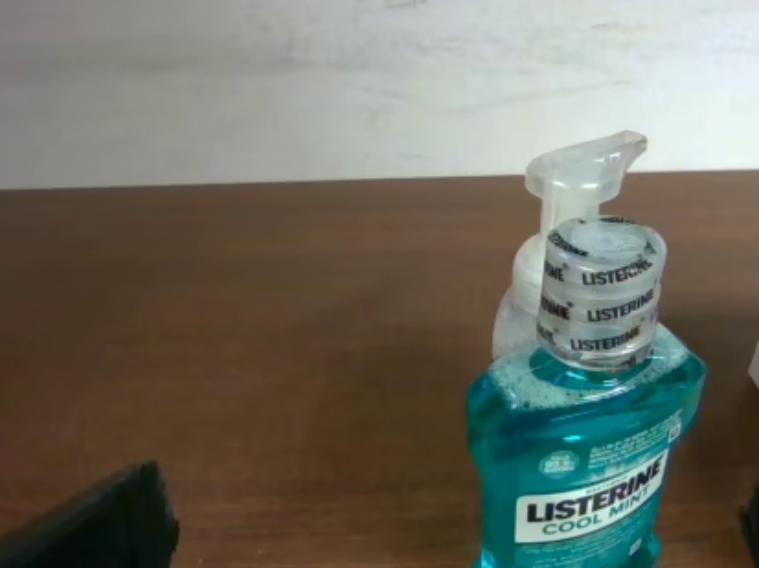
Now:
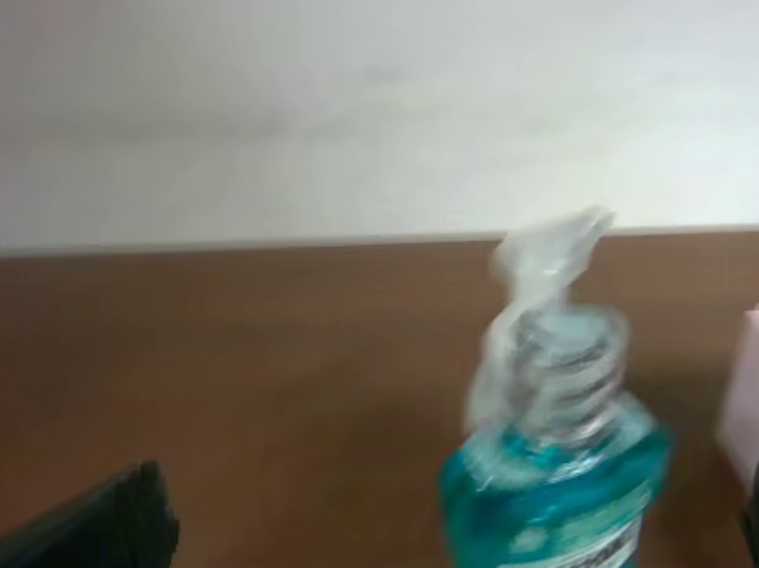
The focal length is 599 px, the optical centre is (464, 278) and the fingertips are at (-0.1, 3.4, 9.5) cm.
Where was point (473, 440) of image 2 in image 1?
[501, 362]
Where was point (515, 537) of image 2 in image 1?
[542, 463]
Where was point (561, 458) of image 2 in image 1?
[593, 381]
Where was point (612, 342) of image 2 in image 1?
[649, 262]
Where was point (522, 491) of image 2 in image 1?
[554, 411]
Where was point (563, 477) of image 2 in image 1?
[596, 397]
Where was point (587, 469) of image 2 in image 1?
[619, 392]
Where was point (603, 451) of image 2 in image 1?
[639, 375]
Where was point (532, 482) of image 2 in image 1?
[564, 401]
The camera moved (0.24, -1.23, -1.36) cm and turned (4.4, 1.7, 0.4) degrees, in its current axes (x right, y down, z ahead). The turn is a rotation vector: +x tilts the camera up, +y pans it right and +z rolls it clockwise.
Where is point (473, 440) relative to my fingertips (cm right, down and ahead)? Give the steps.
Match in image 1: (501, 362)
Lens distortion: small
Without the rotation = (501, 362) rotated by (-4.4, -1.7, -0.4) degrees = (484, 409)
Disparity in y = 409 - 440 = -31 px
Pixels from centre = 409 - 278 = 131 px
Depth = (focal length * move down - pixels from centre * move ahead) / disparity = (599 * (-1.23) - 131 * (-1.36)) / (-31) = (-736.77 - (-178.16)) / (-31) = -558.61 / (-31) = 18.0 cm
Right of the camera = (x - centre x) * depth / focal length = (473 - 464) * 18.0 / 599 = 0.3 cm
Down from the camera = (y - centre y) * depth / focal length = (440 - 278) * 18.0 / 599 = 4.9 cm
Offset = (right, down, depth) - fingertips = (0.3, 4.9, 18.0) - (-0.1, 3.4, 9.5) = (0.4, 1.5, 8.5) cm
Between the fingers? no
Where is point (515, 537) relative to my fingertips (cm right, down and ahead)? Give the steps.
Match in image 1: (542, 463)
Lens distortion: small
Without the rotation = (542, 463) rotated by (-4.4, -1.7, -0.4) degrees = (527, 513)
Disparity in y = 513 - 537 = -24 px
Pixels from centre = 513 - 278 = 235 px
Depth = (focal length * move down - pixels from centre * move ahead) / disparity = (599 * (-1.23) - 235 * (-1.36)) / (-24) = (-736.77 - (-319.6)) / (-24) = -417.17 / (-24) = 17.4 cm
Right of the camera = (x - centre x) * depth / focal length = (515 - 464) * 17.4 / 599 = 1.5 cm
Down from the camera = (y - centre y) * depth / focal length = (537 - 278) * 17.4 / 599 = 7.5 cm
Offset = (right, down, depth) - fingertips = (1.5, 7.5, 17.4) - (-0.1, 3.4, 9.5) = (1.6, 4.1, 7.9) cm
Between the fingers? no
